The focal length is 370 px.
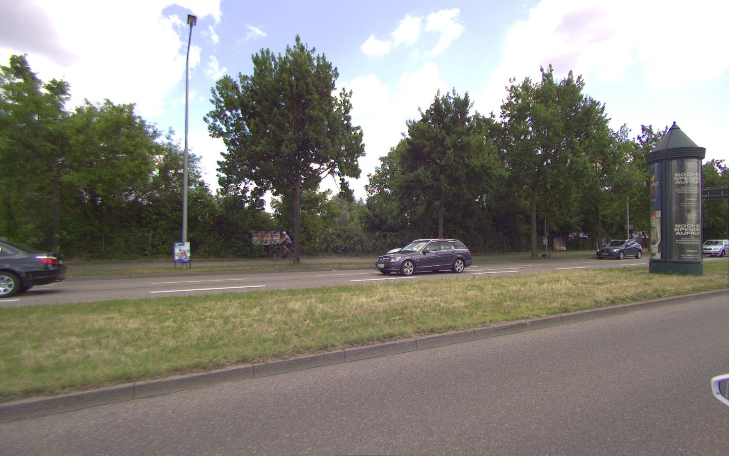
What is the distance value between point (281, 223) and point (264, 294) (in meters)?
17.8

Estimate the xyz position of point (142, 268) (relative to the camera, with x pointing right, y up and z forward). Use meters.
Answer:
(-9.64, -1.54, 16.05)

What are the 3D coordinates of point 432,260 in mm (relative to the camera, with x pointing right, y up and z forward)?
(2742, -1191, 15704)

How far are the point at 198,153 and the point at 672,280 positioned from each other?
2391cm

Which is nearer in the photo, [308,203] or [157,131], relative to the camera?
[157,131]

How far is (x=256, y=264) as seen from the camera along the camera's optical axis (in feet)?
60.8

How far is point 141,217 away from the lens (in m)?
23.7

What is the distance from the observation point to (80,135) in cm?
1372

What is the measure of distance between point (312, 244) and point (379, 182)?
11115 millimetres

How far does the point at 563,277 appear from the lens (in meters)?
10.6

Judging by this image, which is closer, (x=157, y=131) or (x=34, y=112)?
(x=34, y=112)

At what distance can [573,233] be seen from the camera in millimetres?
48312

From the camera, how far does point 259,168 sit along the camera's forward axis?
18530mm

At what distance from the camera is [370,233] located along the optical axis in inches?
1228

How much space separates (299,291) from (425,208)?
69.2 feet

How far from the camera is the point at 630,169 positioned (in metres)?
32.9

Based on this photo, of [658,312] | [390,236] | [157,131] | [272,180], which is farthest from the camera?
[390,236]

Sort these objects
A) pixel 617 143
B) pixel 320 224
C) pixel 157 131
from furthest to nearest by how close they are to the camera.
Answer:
pixel 617 143, pixel 320 224, pixel 157 131

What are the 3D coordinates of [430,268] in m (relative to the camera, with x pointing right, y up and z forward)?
(2.95, -1.68, 17.51)

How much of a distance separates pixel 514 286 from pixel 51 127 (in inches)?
680

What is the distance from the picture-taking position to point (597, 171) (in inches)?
1067

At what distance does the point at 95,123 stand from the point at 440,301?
14.5m

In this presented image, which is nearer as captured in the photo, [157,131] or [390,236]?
[157,131]
